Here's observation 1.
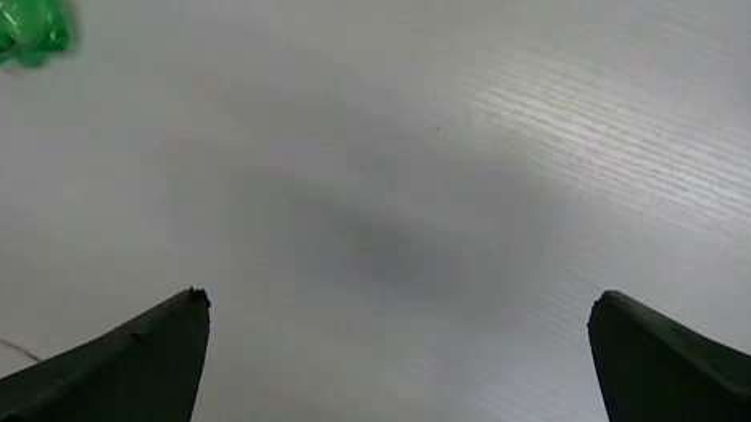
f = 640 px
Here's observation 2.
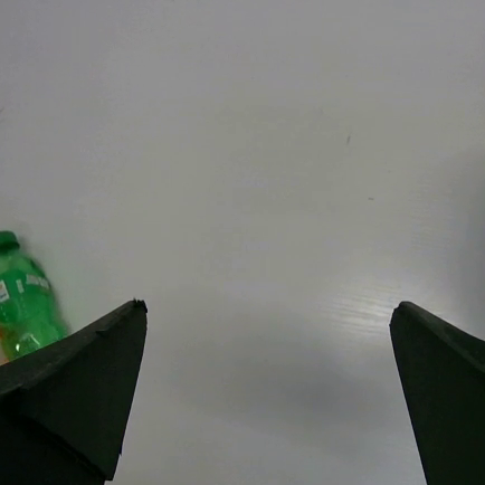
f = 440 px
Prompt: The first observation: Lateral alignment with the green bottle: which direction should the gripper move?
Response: Left

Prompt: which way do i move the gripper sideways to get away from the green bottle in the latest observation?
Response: Right

